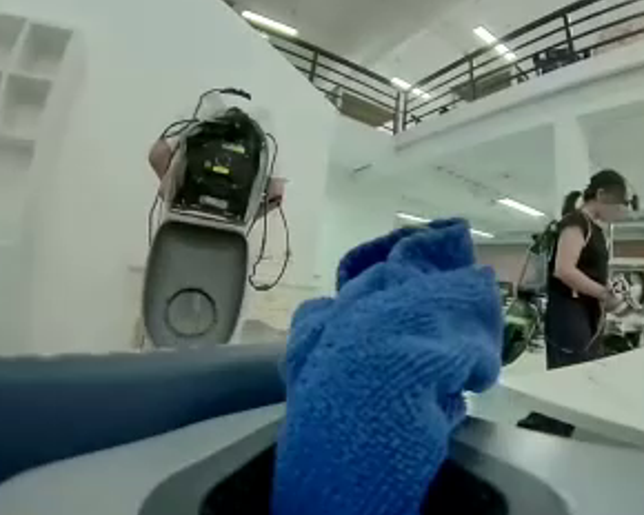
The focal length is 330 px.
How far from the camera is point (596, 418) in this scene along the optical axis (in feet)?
0.747

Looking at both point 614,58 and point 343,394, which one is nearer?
point 343,394

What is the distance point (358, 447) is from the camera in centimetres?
7.1

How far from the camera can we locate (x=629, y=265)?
1.900 metres

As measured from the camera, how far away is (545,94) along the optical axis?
232.0 cm

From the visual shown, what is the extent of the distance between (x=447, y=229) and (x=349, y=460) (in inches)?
2.57

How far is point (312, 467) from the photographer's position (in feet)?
0.243

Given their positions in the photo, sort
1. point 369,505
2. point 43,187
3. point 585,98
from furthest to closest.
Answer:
point 585,98
point 43,187
point 369,505

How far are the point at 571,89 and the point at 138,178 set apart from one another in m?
3.216

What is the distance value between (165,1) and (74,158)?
43.71 inches

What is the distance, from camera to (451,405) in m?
0.077

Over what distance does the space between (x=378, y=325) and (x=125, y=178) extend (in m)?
1.995

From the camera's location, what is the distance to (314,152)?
224.7 centimetres

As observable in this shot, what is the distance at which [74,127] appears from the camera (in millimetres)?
1521

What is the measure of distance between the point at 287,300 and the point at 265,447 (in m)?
1.597

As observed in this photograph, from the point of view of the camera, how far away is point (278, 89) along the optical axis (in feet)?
6.847

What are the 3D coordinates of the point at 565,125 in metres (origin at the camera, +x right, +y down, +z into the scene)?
(1.964, -1.073, 2.204)

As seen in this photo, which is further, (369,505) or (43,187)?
(43,187)

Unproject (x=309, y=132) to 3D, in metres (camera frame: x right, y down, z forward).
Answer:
(-0.092, -0.865, 2.220)

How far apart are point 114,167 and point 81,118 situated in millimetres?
329

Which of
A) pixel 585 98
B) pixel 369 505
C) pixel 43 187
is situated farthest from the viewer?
pixel 585 98

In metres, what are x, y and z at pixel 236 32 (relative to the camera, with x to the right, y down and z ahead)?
(-0.581, -1.462, 1.912)

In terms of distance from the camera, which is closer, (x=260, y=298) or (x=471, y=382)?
(x=471, y=382)
